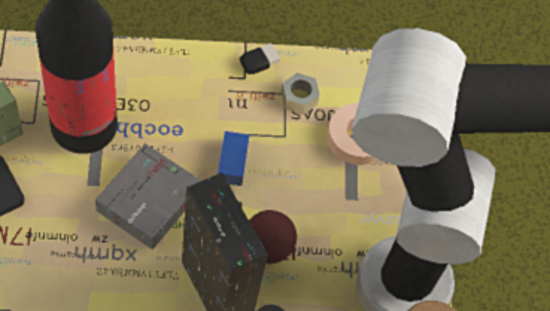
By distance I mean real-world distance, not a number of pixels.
How far does pixel column 109, row 76 sit from pixel column 403, row 284?

36.1 cm.

Where along the depth axis is pixel column 219, row 307, counting from the camera?

108.3 cm.

The bottle @ column 76, row 57 and pixel column 219, row 307: distance?

28.0 cm.

How far does pixel column 403, row 284 lie from the point of view of this shot?

110.8 cm.

Estimate how far from the lens the bottle @ column 76, row 57 is.

106.0 cm.

What's the depth to pixel column 535, row 164?

216.6 cm.

